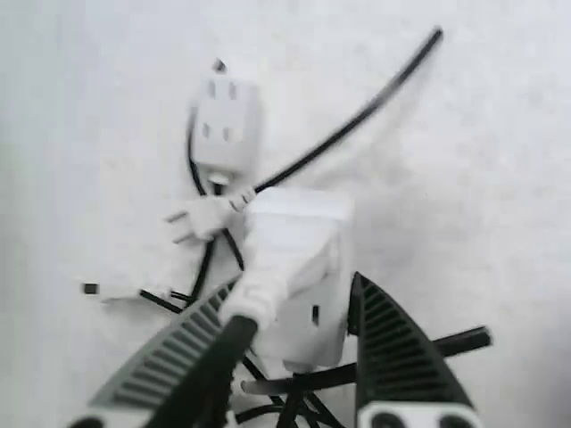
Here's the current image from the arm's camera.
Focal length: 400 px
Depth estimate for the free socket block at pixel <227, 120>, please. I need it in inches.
8.7 inches
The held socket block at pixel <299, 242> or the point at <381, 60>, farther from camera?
the point at <381, 60>
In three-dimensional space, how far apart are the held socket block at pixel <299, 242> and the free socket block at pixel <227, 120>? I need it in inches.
5.1 inches
